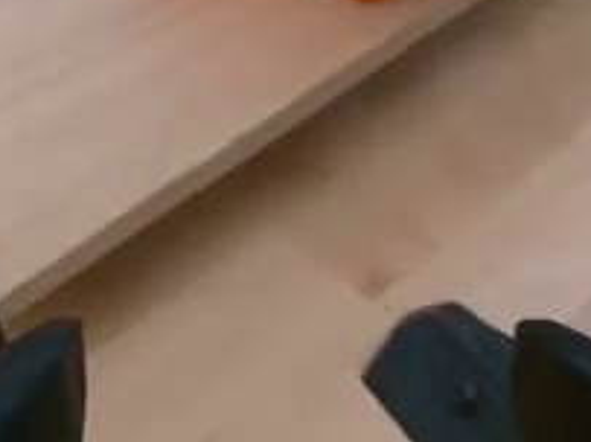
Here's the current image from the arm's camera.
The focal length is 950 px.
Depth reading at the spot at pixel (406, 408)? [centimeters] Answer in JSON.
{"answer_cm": 15.9}
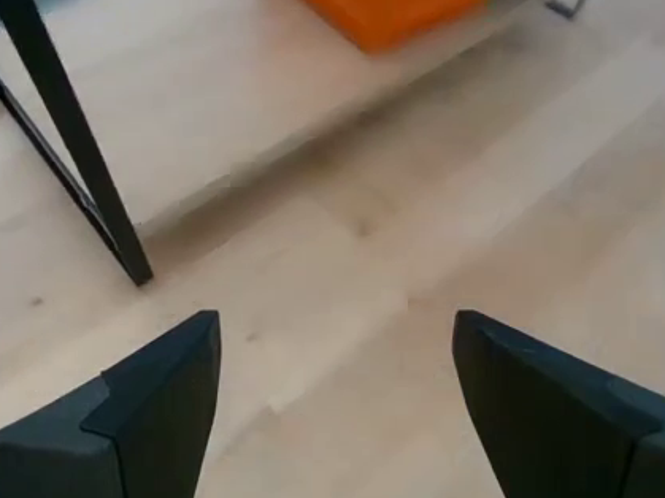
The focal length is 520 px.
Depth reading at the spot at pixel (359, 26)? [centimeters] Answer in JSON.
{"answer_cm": 30.2}
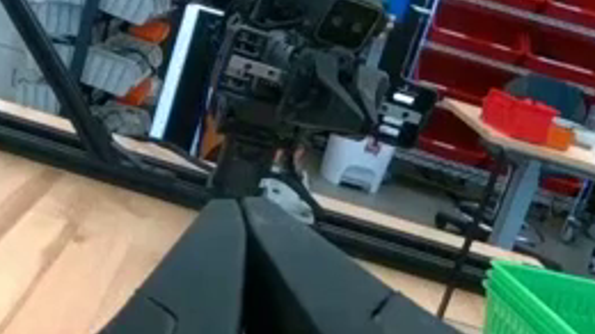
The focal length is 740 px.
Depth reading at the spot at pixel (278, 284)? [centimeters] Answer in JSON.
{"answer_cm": 8.4}
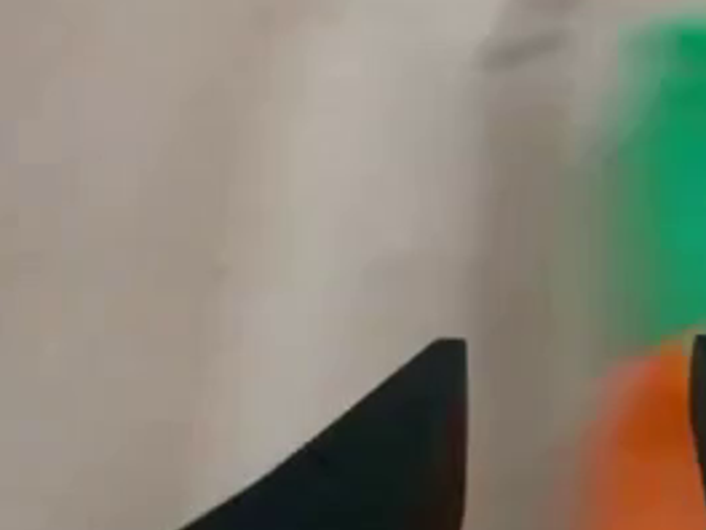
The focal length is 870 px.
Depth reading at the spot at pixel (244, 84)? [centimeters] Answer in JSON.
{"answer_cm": 35.8}
